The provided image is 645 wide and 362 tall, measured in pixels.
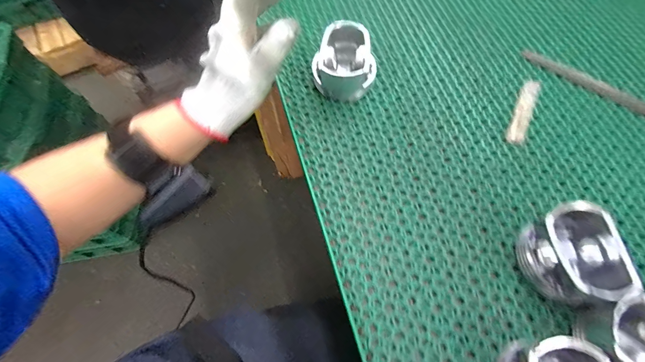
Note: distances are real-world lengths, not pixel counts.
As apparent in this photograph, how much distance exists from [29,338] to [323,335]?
0.861 meters

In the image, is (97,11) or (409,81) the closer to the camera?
(409,81)

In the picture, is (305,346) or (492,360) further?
(305,346)

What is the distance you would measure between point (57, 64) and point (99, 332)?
1.009 metres

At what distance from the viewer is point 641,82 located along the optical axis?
38.6 cm

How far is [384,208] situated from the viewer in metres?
0.317

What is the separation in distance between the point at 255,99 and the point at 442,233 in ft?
0.730

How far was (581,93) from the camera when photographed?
37.6cm

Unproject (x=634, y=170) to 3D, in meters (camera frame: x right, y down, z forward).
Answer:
(0.336, -0.011, 0.331)

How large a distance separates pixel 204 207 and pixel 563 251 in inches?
38.77

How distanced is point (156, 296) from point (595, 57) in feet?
3.749

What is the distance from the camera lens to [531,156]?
1.113 ft

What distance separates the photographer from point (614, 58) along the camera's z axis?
0.400 meters

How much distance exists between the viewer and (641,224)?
0.307 m

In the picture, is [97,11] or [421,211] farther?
[97,11]

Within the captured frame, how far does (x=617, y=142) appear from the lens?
1.133ft

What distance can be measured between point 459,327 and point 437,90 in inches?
10.41

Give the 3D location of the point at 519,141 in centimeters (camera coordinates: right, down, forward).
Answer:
(22.2, -4.5, 34.7)

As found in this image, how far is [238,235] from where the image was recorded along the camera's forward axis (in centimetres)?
99.8

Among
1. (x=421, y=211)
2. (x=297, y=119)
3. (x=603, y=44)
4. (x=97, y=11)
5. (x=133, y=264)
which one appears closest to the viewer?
(x=421, y=211)

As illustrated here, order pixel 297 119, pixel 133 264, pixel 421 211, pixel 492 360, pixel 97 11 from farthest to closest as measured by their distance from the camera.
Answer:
pixel 133 264 > pixel 97 11 > pixel 297 119 > pixel 421 211 > pixel 492 360

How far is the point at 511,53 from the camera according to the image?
408 mm

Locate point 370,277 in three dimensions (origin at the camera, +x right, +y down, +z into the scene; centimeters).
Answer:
(4.5, 9.0, 28.9)
